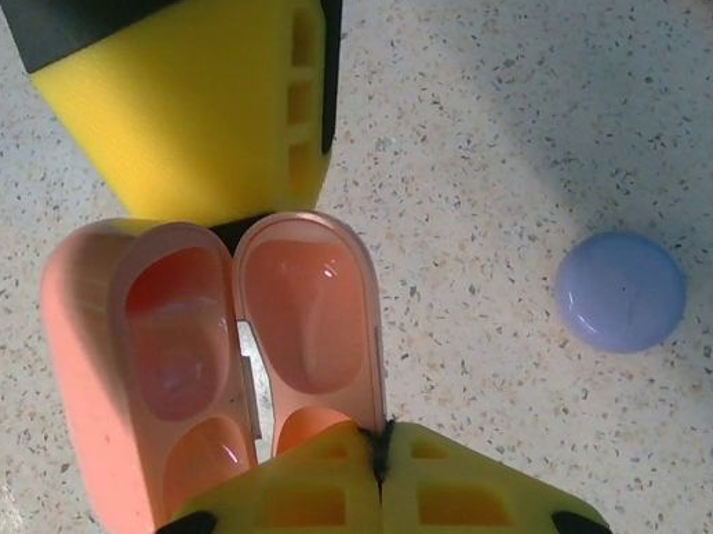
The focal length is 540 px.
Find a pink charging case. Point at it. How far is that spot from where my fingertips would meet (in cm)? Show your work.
Where the fingertips would meet: pixel (382, 453), depth ≈ 9.3 cm
Pink charging case: pixel (144, 298), depth ≈ 7.8 cm
Ahead = object depth − fingertip depth = 7.8 − 9.3 = -1.5 cm
Right of the fingertips ≈ -3.5 cm
Down from the fingertips ≈ -2.8 cm
Straight-line distance = √(ahead² + right² + down²) = √((-1.5)² + (-3.5)² + (-2.8)²) = 4.7 cm
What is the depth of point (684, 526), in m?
0.209
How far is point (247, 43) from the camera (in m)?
0.085
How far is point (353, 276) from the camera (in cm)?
8.1
